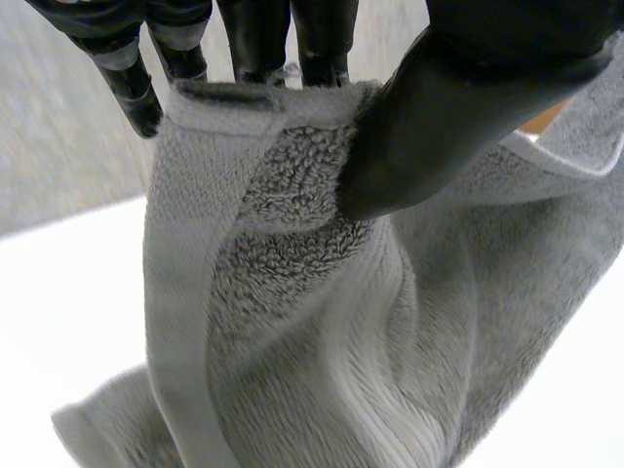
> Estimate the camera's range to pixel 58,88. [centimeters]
56.3
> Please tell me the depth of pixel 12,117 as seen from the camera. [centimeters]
53.9
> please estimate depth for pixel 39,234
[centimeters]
56.1
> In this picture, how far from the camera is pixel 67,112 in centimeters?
57.8
